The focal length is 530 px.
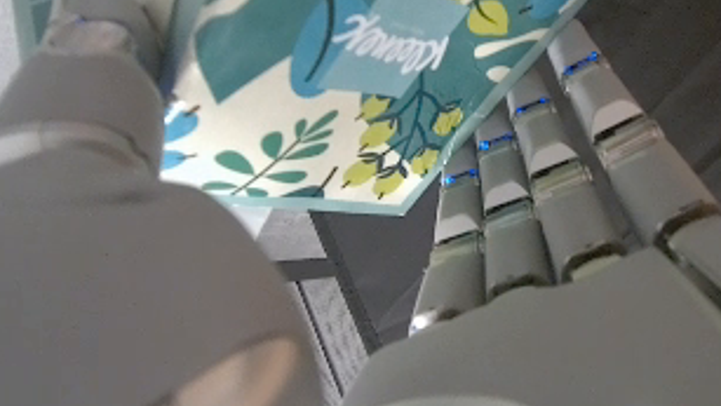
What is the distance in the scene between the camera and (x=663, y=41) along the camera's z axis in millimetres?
556

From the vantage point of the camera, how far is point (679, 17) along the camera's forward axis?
0.54 meters

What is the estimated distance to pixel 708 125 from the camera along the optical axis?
1.692ft

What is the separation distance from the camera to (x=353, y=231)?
3.114 ft
